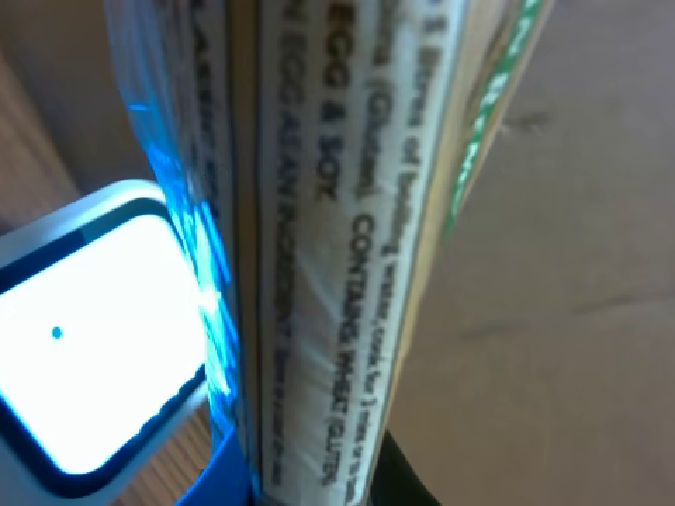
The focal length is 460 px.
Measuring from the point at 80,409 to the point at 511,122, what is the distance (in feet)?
0.672

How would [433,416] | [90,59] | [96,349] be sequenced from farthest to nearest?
[433,416]
[90,59]
[96,349]

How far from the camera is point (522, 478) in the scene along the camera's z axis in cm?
27.9

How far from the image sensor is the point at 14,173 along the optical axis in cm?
21.4

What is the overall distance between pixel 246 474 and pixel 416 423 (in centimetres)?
23.8

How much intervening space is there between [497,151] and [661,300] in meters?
0.109

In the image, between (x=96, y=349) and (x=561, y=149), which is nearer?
(x=96, y=349)

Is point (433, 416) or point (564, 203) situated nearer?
point (564, 203)

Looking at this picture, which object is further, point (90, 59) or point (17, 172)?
point (90, 59)

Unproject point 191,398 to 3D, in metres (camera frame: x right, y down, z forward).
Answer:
(-0.055, 0.055, 0.170)

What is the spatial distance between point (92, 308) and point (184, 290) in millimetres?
37

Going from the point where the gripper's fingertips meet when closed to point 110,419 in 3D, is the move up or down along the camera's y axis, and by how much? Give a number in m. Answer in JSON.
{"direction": "down", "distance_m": 0.020}

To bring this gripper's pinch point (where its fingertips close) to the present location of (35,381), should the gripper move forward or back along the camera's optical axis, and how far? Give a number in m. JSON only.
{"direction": "forward", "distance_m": 0.032}

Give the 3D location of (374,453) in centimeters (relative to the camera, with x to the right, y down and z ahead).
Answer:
(0.5, 2.8, 6.4)

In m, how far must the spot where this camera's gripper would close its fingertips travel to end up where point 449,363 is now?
0.181

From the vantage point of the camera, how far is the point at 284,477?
0.063 metres

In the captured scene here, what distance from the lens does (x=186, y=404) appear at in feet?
0.551

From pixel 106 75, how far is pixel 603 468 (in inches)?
13.92

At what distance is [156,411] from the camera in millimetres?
158

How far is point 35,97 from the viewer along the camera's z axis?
237 mm

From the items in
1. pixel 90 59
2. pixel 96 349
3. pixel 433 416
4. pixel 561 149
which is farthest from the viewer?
pixel 433 416

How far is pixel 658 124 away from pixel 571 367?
12.6 centimetres

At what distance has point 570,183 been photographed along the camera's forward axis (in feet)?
0.706

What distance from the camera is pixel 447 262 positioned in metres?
0.240

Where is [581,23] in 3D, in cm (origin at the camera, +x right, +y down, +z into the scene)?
(10.1, -9.6, 19.2)

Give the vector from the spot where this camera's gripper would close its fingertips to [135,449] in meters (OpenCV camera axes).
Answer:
(-0.063, 0.031, 0.054)

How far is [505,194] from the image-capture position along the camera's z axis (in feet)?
0.730
